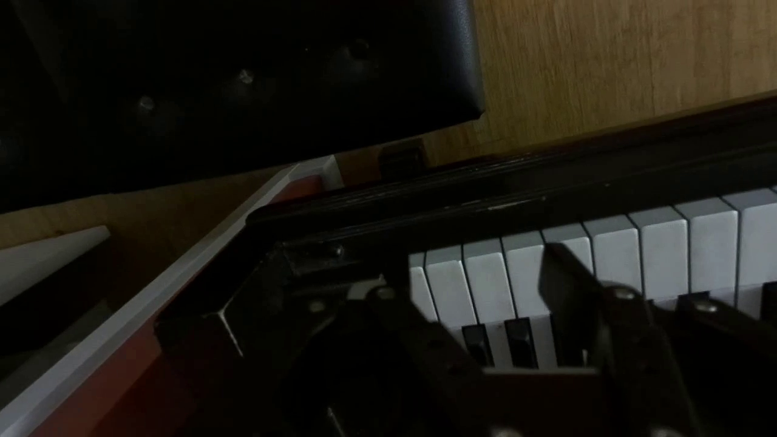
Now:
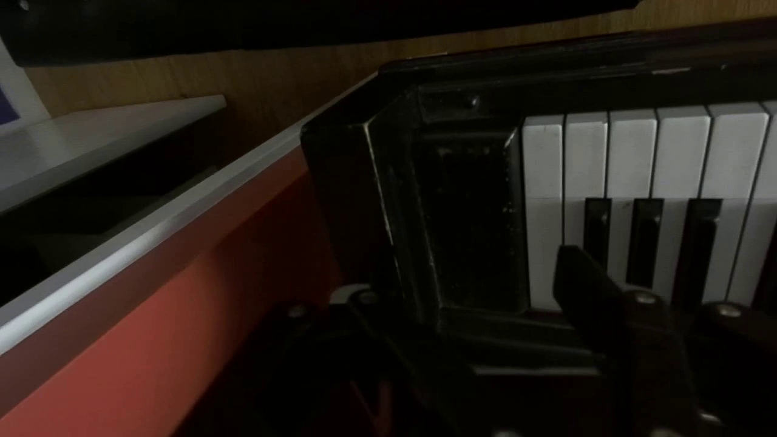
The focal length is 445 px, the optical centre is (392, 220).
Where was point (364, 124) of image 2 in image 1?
[219, 311]
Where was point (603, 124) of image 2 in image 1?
[457, 261]
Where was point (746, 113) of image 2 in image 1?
[571, 238]
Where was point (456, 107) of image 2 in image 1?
[323, 258]
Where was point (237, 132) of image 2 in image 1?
[127, 260]
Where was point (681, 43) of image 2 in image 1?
[509, 174]
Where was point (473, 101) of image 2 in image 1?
[338, 250]
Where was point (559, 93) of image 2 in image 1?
[415, 233]
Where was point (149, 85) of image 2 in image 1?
[17, 226]
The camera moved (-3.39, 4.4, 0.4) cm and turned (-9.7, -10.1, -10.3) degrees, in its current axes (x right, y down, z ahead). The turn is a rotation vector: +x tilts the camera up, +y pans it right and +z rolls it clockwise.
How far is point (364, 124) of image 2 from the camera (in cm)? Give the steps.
Same point in image 1: (219, 311)
Lens distortion: small
With the camera's turn undone = (219, 311) rotated by (9.7, 10.1, 10.3) degrees = (300, 209)
Parallax in y = 209 - 124 = 85 px
Pixels from centre = 209 - 220 = -11 px
Depth = (focal length · move down - pixels from centre · move ahead) / parallax = (445 · 4.4 - (-11) · 0.4) / 85 = (1958 - (-4.4)) / 85 = 1962.4 / 85 = 23.1 cm
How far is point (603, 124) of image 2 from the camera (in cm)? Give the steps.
Same point in image 1: (457, 261)
Lens distortion: small
With the camera's turn undone = (457, 261) rotated by (9.7, 10.1, 10.3) degrees = (538, 204)
Parallax in y = 204 - 124 = 80 px
Pixels from centre = 204 - 220 = -16 px
Depth = (focal length · move down - pixels from centre · move ahead) / parallax = (445 · 4.4 - (-16) · 0.4) / 80 = (1958 - (-6.4)) / 80 = 1964.4 / 80 = 24.6 cm
